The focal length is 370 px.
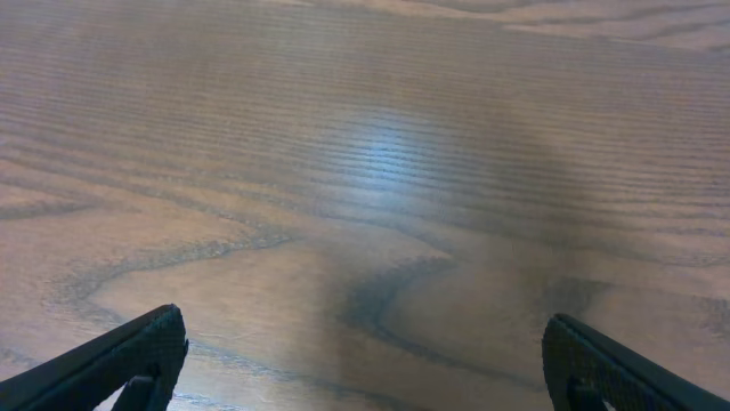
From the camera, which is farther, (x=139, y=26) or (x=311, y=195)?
(x=139, y=26)

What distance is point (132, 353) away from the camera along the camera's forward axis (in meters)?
0.075

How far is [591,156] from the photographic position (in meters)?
0.216

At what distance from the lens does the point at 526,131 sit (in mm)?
223

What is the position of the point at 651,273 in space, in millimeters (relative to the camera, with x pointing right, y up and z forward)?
(147, -35, 186)

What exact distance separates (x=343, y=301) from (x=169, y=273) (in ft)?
0.288

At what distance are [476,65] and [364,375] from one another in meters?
0.201

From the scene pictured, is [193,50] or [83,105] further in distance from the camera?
[193,50]

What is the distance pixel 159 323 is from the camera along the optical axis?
8.5cm

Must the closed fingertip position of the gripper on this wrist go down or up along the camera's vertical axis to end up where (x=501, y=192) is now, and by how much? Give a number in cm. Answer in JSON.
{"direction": "up", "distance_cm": 4.1}

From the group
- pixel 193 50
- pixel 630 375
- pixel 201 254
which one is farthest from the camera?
pixel 193 50

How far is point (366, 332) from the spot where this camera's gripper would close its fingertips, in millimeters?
81

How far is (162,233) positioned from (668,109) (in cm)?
31.0

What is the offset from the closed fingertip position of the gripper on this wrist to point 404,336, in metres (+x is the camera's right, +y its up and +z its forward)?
(0.020, -0.026, 0.076)

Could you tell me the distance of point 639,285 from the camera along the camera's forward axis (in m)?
0.183

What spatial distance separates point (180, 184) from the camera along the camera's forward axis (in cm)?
20.4

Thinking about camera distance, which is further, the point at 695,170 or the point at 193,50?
the point at 193,50

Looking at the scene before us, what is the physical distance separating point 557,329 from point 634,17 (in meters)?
0.289

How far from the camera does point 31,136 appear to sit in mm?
216

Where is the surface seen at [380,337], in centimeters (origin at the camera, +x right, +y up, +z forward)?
(0.9, -6.2, 17.1)

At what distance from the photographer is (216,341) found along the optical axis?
0.554 ft

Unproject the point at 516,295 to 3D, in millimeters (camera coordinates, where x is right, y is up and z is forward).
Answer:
(75, -45, 180)

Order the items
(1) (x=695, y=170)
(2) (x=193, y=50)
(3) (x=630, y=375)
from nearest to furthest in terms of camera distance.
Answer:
(3) (x=630, y=375)
(1) (x=695, y=170)
(2) (x=193, y=50)

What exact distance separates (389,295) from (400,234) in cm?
3.2

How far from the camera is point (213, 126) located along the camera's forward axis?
221mm

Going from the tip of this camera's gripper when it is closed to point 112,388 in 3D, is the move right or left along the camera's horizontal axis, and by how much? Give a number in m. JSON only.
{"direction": "left", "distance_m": 0.047}

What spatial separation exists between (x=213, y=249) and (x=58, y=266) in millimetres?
77
